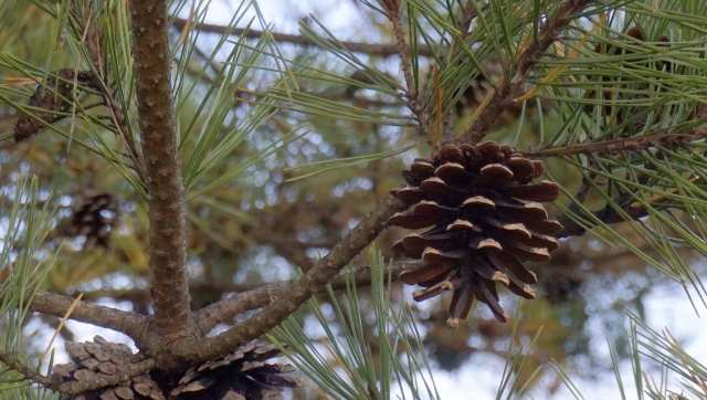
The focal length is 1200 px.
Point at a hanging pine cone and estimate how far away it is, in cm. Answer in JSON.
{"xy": [475, 225], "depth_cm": 34.2}
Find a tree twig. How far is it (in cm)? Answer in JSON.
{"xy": [294, 288], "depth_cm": 34.5}
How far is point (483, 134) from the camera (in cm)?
34.4
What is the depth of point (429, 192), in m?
0.339
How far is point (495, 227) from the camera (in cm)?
34.3
